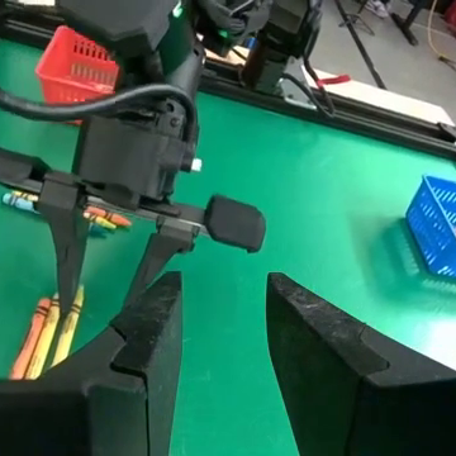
Measured at the fingertips, my distance to the crayon at (39,316) is 218 millimetres.
